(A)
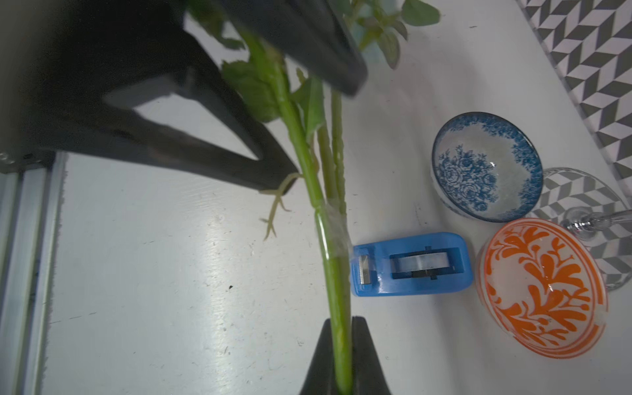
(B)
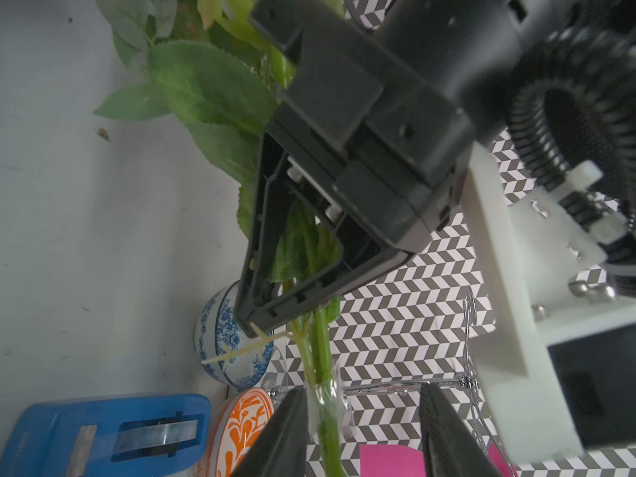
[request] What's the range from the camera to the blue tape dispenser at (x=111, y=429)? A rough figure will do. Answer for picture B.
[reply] about 0.20 meters
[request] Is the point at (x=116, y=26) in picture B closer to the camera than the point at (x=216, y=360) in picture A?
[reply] yep
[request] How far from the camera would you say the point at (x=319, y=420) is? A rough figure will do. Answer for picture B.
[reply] about 0.10 meters
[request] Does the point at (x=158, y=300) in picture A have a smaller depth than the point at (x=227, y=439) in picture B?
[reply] yep
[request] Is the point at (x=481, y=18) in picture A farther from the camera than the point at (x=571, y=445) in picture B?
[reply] yep
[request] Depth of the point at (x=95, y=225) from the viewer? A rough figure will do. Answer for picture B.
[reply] about 0.25 meters
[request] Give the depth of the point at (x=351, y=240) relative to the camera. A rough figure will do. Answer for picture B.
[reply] about 0.09 meters
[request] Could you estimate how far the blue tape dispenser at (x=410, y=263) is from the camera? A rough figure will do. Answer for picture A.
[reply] about 0.21 meters
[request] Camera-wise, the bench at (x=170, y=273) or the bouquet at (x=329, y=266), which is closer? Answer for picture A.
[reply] the bouquet
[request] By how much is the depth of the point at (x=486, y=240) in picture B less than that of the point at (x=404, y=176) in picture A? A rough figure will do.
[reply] 0.21 meters
